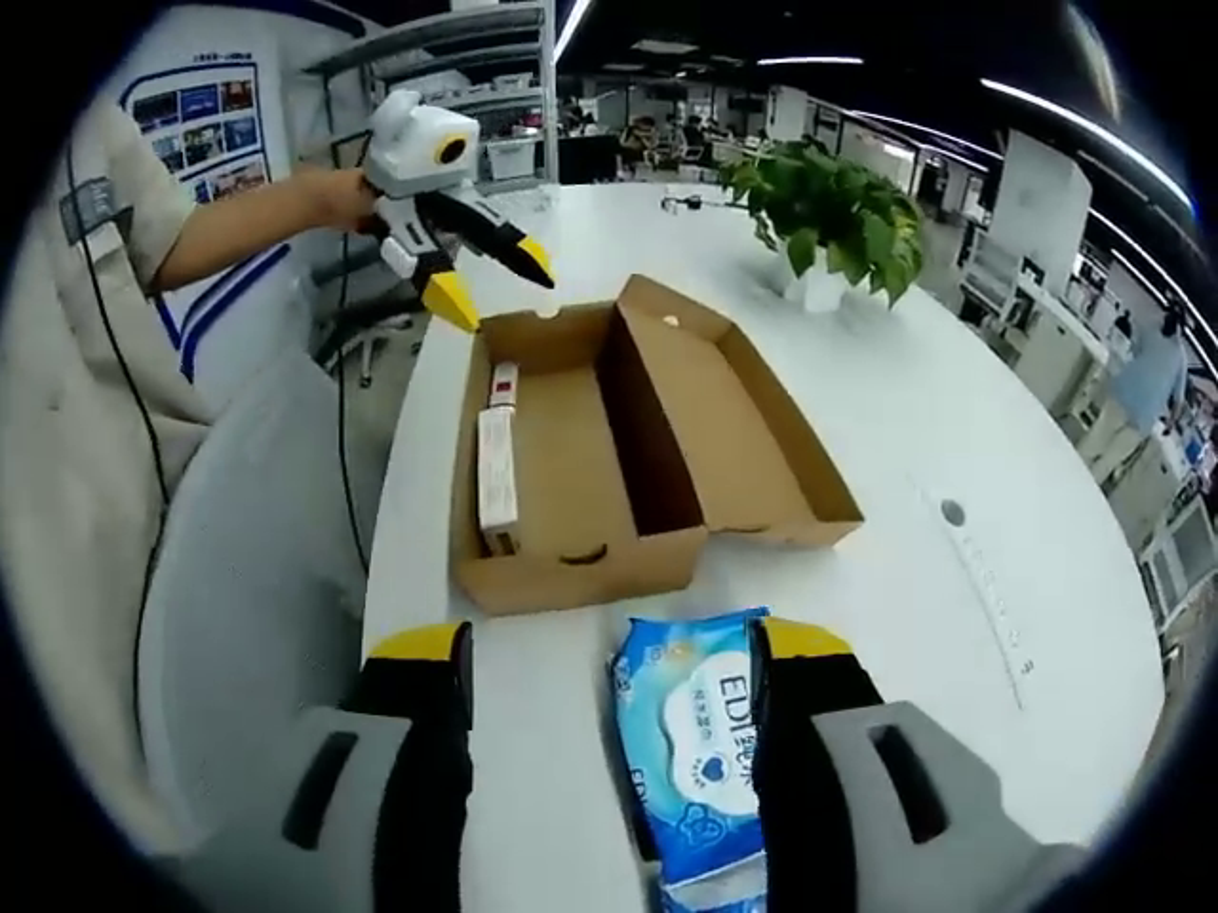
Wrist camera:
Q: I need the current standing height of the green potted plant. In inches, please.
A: 10 inches
